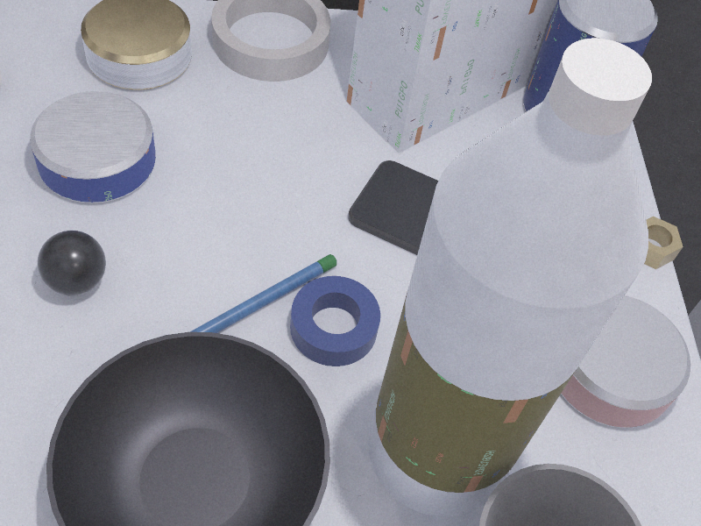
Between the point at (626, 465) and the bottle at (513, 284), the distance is 27.6 cm.
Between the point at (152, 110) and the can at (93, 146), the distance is 8.6 cm.
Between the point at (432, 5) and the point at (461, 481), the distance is 30.2 cm.
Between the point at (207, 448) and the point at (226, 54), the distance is 33.8 cm.
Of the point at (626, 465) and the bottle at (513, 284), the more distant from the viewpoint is the point at (626, 465).
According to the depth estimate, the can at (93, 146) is 60.5 cm from the camera.
